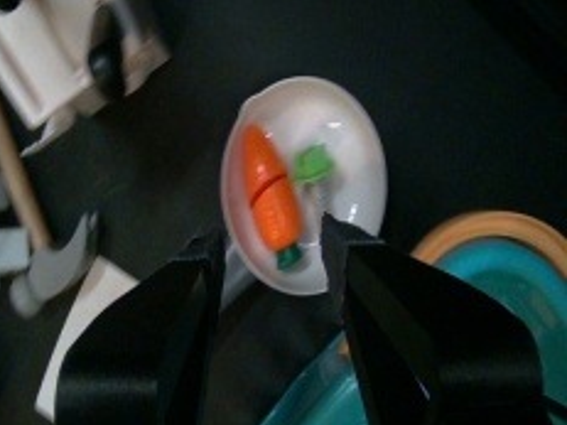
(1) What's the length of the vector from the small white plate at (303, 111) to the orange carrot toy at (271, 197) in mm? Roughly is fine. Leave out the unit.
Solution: 56
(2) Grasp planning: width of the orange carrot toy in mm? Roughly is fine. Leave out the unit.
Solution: 31
